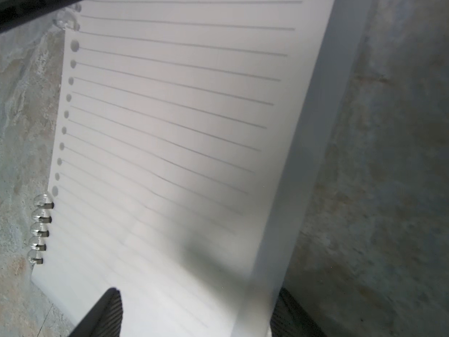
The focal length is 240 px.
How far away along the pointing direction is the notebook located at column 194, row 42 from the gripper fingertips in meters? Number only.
0.058
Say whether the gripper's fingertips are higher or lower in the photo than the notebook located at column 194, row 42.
lower
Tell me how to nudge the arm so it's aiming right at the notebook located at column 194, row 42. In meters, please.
right 0.000 / up 0.085
